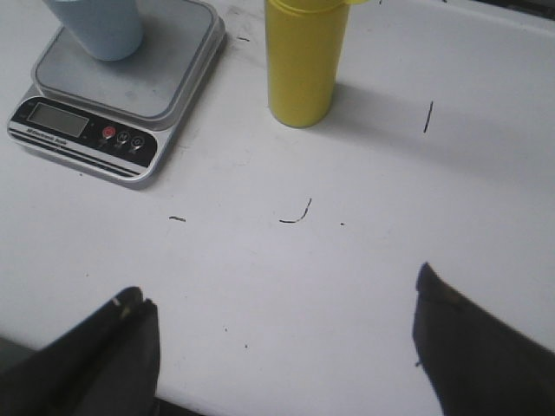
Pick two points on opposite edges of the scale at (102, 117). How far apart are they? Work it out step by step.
Real size ≈ 14.7 cm
Opposite edges: (49, 42), (186, 110)
Apparent size = sqrt((186 - 49)^2 + (110 - 42)^2) = 153 px
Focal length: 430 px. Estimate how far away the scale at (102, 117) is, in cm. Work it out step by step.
Depth = focal length * real size / apparent size = 430 * 14.7 / 153 = 41.3 cm
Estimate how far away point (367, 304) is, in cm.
35.4
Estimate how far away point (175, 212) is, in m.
0.385
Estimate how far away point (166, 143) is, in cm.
39.0
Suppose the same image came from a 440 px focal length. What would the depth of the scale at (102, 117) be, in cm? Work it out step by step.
Depth = focal length * real size / apparent size = 440 * 14.7 / 153 = 42.3 cm
